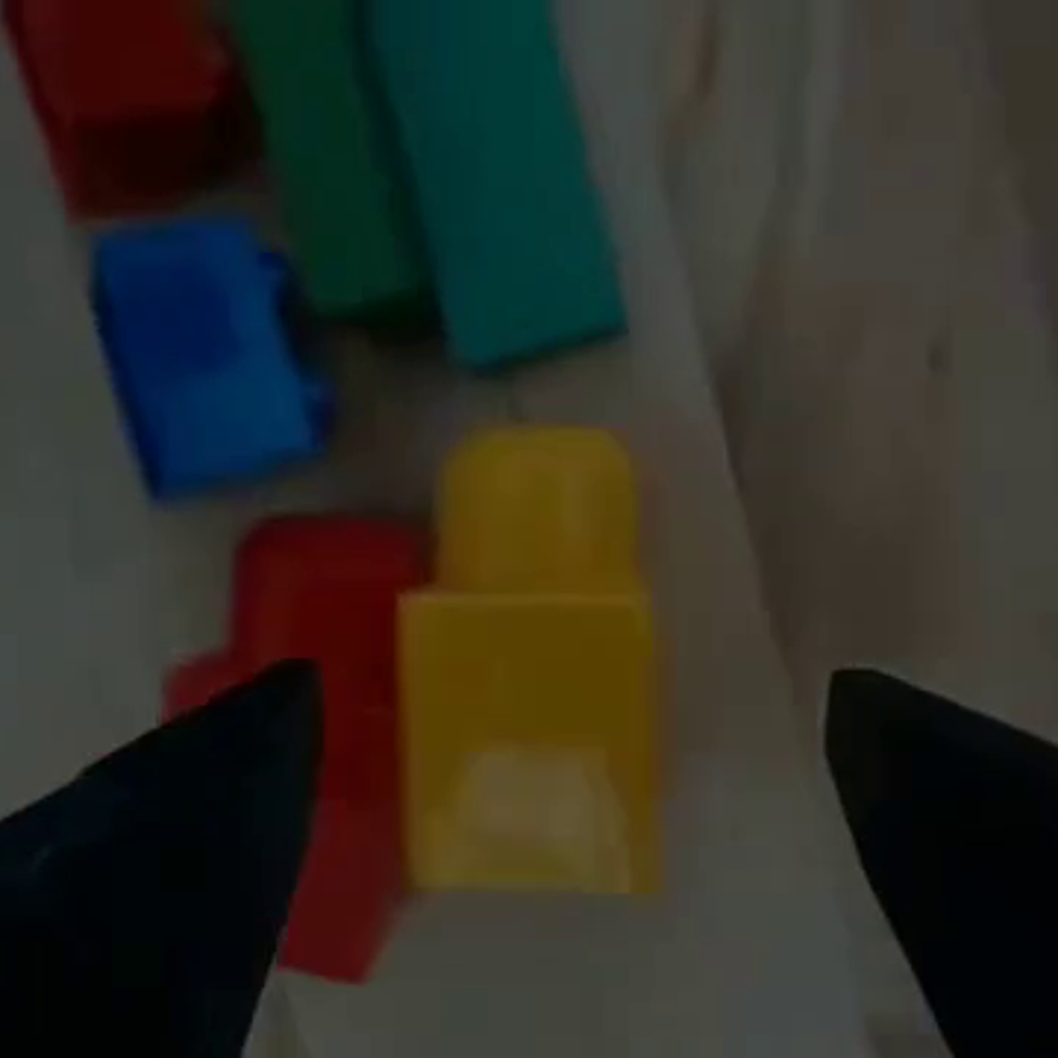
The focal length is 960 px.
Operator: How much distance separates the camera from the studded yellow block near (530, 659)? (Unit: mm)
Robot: Roughly 112 millimeters
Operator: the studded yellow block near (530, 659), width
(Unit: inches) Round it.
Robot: Roughly 1 inch
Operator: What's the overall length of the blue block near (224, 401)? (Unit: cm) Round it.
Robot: Roughly 3 centimeters
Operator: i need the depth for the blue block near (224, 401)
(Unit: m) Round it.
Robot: Roughly 0.12 meters
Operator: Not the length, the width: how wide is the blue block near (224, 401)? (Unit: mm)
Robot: Roughly 22 millimeters
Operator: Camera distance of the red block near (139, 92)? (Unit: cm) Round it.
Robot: Roughly 12 centimeters
